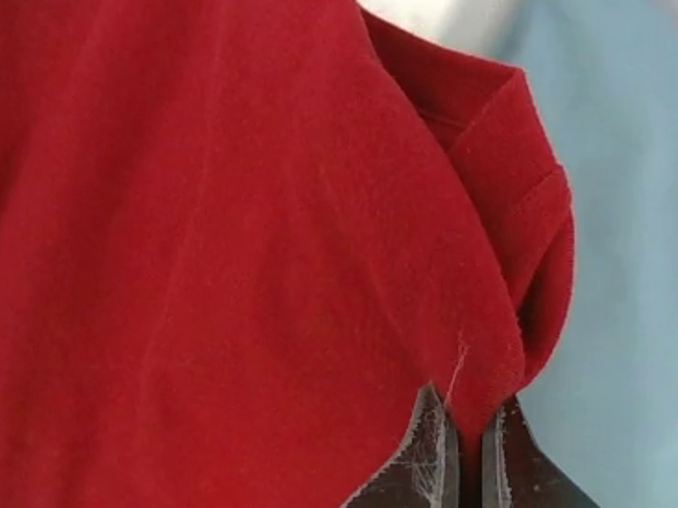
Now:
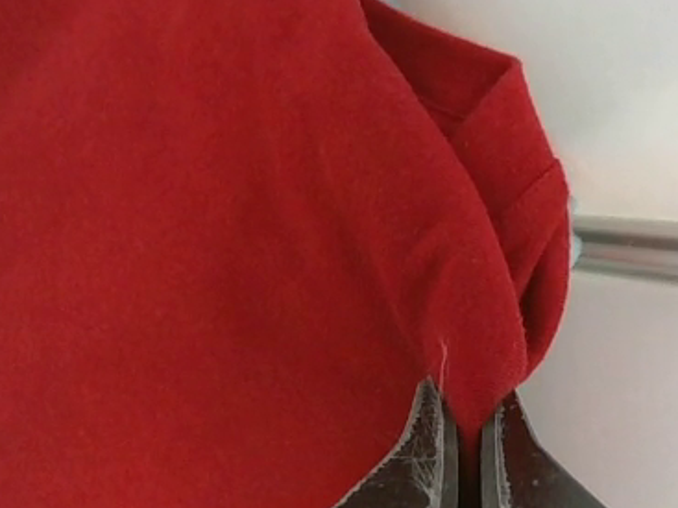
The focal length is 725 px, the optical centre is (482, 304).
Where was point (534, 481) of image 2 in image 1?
on the gripper
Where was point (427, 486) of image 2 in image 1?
on the gripper
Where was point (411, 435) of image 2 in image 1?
on the gripper
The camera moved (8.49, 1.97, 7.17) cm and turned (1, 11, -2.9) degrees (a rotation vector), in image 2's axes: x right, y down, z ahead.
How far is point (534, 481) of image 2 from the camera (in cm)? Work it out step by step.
Match in image 1: it moves with the camera, so can't triangulate
Depth ≈ 9.5 cm
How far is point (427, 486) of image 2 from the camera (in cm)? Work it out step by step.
Match in image 1: it moves with the camera, so can't triangulate
Depth ≈ 9.4 cm
